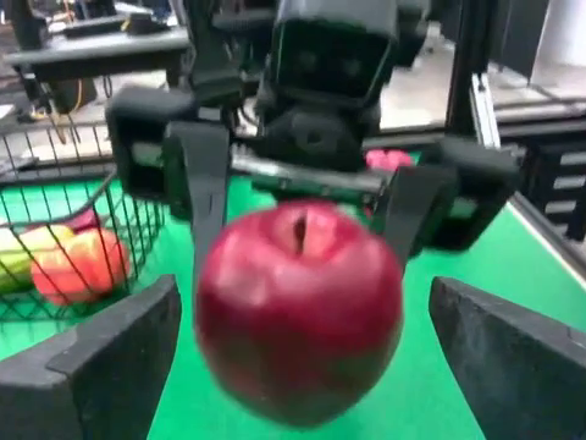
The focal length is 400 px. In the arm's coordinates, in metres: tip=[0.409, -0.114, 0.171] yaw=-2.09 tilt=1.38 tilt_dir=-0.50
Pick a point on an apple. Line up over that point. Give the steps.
Apple: at (298, 311)
Going straight down, the gripper lands at: (308, 292)
Offset right in the picture ~ -0.003 m
Offset up in the picture ~ -0.011 m
Picture right, in the arm's axes = (cos(yaw), sin(yaw)) = (cos(-2.09), sin(-2.09)) = (-0.496, -0.868)
Picture up, in the arm's axes = (-sin(yaw), cos(yaw)) = (0.868, -0.496)
Move = offset right * picture right + offset up * picture up = -0.003 * (-0.496, -0.868) + (-0.011) * (0.868, -0.496) = (-0.008, 0.008) m
Target = tip + move = (0.409, -0.114) + (-0.008, 0.008) = (0.401, -0.106) m
Distance to move = sqrt((-0.008)**2 + 0.008**2) = 0.011 m
Lined up already (within 0.02 m)? 0.011 < 0.02, so yes
